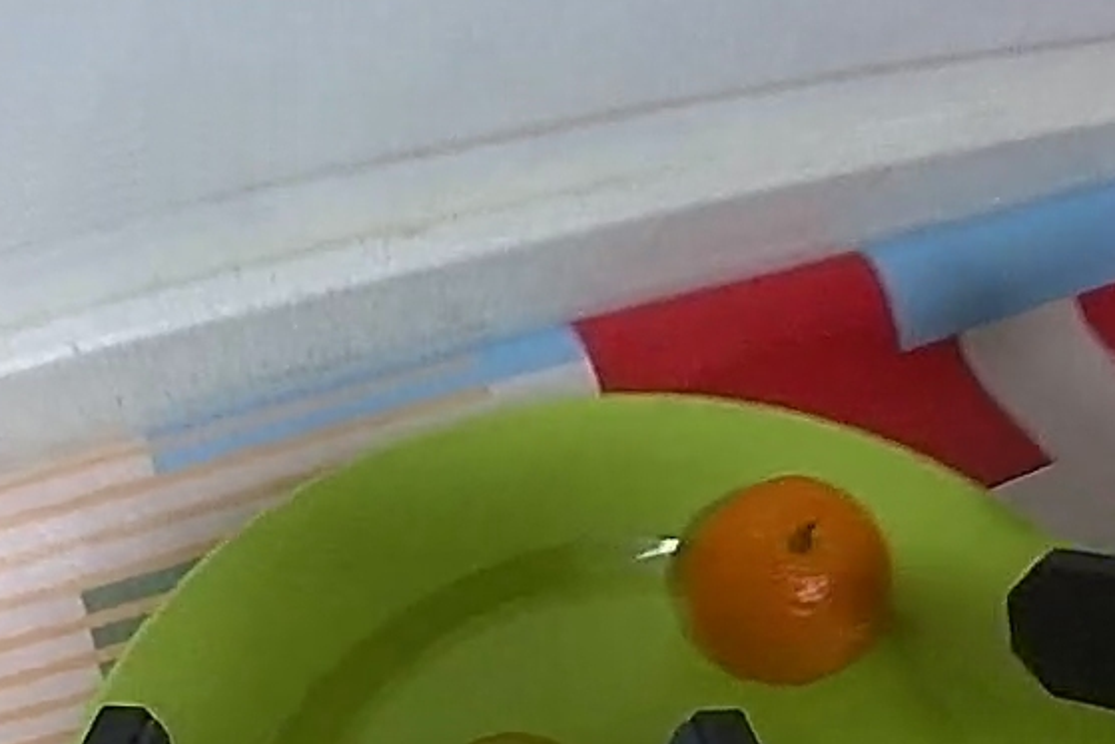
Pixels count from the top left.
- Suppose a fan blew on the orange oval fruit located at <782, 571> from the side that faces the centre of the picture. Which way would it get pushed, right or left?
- right
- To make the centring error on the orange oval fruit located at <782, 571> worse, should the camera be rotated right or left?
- left
